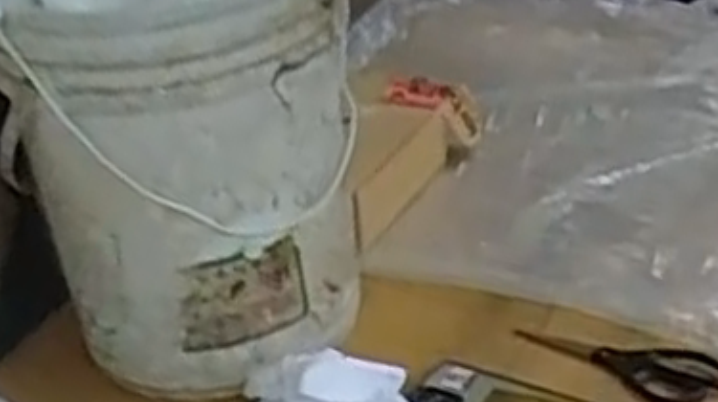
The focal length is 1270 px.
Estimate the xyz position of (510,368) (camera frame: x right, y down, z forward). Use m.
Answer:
(0.131, 0.146, 1.100)

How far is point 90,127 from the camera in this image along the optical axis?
0.98m

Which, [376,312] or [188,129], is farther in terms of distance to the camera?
[376,312]

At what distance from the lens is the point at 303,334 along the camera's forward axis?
3.707 ft

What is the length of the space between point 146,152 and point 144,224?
7.1 cm

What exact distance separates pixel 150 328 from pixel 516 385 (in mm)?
315

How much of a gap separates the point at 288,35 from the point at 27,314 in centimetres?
44.7

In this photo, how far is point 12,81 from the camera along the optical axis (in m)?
0.99

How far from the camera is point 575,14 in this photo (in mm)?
1670

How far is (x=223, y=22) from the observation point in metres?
0.95

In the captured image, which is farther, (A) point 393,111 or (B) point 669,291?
(A) point 393,111

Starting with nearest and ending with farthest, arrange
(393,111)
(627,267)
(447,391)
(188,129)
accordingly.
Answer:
1. (188,129)
2. (447,391)
3. (627,267)
4. (393,111)

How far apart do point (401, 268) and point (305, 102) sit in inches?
13.46

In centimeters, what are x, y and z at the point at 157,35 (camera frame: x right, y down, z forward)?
(-15.3, -12.6, 97.1)

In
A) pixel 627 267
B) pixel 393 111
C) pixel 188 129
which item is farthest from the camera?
pixel 393 111

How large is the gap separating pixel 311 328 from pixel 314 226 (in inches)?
4.08

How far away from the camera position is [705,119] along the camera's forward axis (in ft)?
4.79

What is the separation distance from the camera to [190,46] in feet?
3.15

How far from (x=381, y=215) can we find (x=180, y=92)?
584mm

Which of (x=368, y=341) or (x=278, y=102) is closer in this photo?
(x=278, y=102)

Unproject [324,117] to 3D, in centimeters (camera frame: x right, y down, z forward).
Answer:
(-2.9, -6.9, 105.1)

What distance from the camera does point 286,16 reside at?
0.96m

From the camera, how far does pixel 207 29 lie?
0.96 meters
